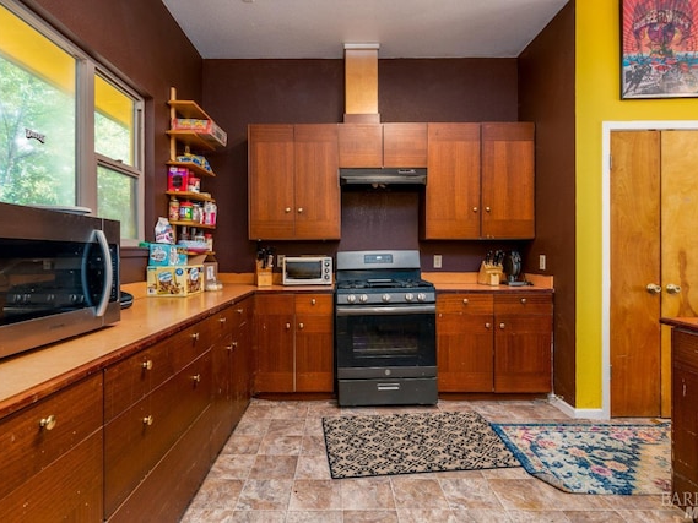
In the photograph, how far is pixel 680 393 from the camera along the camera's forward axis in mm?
1806

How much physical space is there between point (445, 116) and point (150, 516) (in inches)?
143

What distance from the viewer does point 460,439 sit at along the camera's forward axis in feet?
8.17

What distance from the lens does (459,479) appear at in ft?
6.78

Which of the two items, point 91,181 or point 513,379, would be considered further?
point 513,379

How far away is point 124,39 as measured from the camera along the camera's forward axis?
2331 millimetres

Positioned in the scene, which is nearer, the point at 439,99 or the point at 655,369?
the point at 655,369

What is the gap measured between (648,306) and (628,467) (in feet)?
3.80

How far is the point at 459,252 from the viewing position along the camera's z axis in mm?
3715

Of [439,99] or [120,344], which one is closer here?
[120,344]

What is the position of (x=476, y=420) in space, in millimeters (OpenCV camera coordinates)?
(884, 1109, 2776)

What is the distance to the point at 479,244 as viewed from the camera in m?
3.70

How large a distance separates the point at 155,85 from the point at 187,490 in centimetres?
255

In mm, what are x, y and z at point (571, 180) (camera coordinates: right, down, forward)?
(1576, -576, 2860)

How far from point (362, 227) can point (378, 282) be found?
0.64m

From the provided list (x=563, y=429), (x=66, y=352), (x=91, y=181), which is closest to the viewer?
(x=66, y=352)

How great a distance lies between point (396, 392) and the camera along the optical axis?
2987 mm

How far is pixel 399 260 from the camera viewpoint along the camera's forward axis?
3543mm

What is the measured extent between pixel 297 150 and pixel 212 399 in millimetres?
2080

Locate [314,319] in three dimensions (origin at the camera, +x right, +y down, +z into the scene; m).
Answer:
(-0.27, 0.45, 3.09)

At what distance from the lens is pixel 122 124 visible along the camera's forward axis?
2569 mm

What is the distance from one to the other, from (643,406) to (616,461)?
801 millimetres

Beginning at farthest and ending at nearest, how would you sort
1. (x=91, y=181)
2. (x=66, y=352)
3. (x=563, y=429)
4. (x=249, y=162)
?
(x=249, y=162), (x=563, y=429), (x=91, y=181), (x=66, y=352)
